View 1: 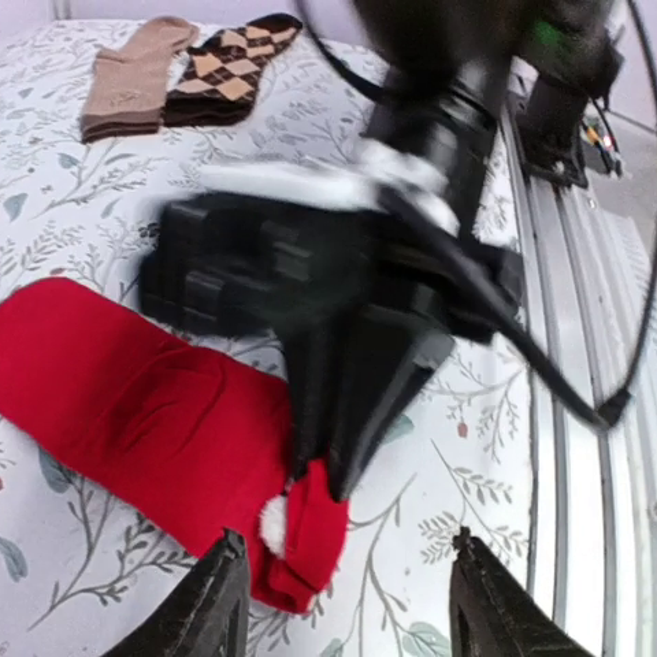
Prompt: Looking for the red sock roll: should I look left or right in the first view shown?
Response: left

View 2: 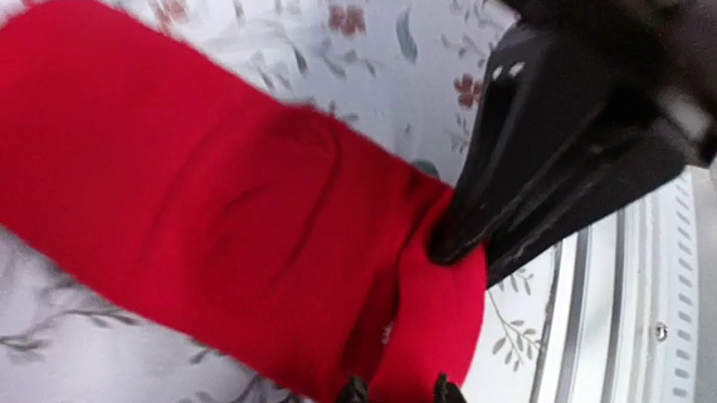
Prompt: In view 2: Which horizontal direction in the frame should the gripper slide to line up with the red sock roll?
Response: left

